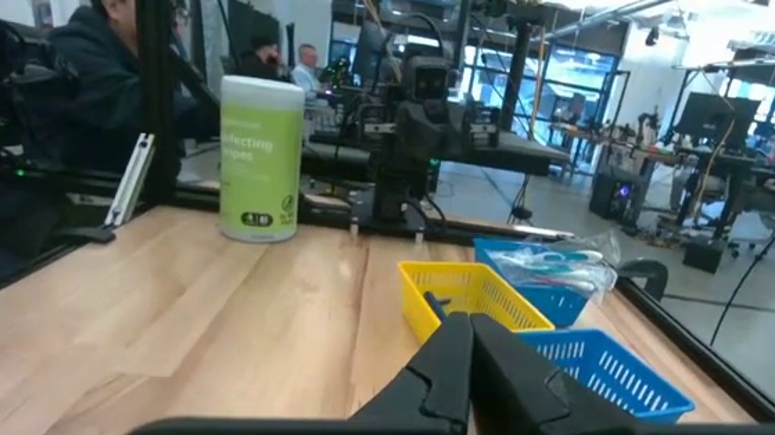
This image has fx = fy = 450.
Check whether the width of the green cylinder @ (262, 104) is under 6.1 inches. Answer yes or no.
yes
how long is the green cylinder @ (262, 104) actually, not in the image
Give it in inches.
8.2
